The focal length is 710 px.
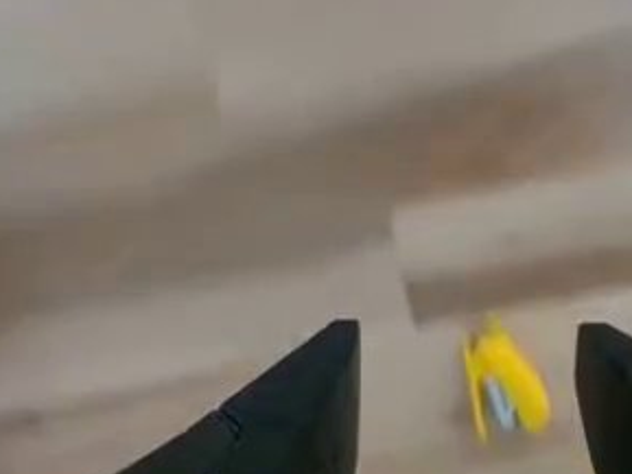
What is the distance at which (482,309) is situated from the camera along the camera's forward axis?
0.26 metres

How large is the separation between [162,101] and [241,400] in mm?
186

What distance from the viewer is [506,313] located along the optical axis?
0.838ft

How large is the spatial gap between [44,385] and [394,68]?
17.3 centimetres

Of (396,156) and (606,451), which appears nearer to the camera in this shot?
(606,451)

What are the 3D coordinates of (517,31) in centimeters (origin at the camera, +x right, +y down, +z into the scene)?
(6.8, -6.9, 23.2)

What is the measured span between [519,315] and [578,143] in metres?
0.07

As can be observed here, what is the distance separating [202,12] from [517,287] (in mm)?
145

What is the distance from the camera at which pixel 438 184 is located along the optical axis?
246 mm

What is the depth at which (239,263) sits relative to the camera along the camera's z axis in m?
0.26

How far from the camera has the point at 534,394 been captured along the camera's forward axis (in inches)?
9.71

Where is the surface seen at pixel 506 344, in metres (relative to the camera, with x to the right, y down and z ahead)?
(0.070, 0.039, 0.252)

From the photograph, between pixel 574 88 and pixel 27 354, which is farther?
pixel 27 354

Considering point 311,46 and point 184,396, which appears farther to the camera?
point 184,396

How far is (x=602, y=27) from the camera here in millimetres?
229

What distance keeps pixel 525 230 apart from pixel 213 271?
0.11 metres

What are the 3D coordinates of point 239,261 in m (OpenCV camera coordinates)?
(-0.026, 0.009, 0.258)

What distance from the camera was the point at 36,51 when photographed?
24.6cm

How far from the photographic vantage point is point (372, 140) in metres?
0.24

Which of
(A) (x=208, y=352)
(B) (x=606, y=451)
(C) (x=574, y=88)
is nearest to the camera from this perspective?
(B) (x=606, y=451)

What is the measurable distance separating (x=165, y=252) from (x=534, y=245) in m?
0.13

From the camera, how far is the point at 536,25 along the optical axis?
9.09 inches

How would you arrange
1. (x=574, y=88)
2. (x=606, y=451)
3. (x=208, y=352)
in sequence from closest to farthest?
(x=606, y=451)
(x=574, y=88)
(x=208, y=352)
